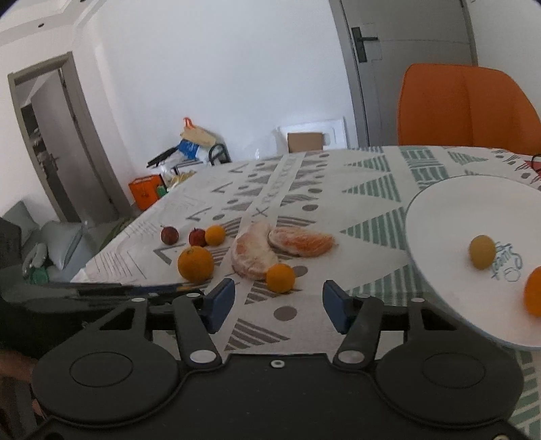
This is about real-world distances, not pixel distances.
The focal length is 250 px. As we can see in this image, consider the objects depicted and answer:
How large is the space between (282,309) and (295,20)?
1654mm

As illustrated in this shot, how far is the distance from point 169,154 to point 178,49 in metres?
0.863

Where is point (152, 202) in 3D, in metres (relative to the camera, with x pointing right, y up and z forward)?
(-1.244, 0.216, 2.284)

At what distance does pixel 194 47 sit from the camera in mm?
1444

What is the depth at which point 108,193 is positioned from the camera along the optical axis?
2.325 meters

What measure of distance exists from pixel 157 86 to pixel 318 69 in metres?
1.324

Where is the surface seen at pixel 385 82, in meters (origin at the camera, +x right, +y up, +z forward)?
(0.650, 0.851, 1.250)

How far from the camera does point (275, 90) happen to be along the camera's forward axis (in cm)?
151.6

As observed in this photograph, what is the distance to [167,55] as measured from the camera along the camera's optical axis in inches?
59.89

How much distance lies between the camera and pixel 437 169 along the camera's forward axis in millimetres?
302

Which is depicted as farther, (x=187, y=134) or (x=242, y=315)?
(x=187, y=134)

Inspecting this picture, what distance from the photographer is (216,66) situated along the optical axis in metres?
1.509

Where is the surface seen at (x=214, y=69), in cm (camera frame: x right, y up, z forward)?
(-45.8, 110.7, 152.4)

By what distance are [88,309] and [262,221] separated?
21.8cm

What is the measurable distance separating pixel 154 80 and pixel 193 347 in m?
2.267

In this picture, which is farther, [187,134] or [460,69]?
[187,134]

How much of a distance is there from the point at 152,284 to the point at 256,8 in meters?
1.726

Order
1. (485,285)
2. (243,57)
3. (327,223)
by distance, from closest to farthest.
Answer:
(485,285)
(327,223)
(243,57)

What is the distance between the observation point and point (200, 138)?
1.750 metres

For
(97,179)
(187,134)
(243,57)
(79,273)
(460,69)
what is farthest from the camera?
(97,179)

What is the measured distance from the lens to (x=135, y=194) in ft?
7.655

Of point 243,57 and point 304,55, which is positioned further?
point 243,57

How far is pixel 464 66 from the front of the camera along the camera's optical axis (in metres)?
0.469
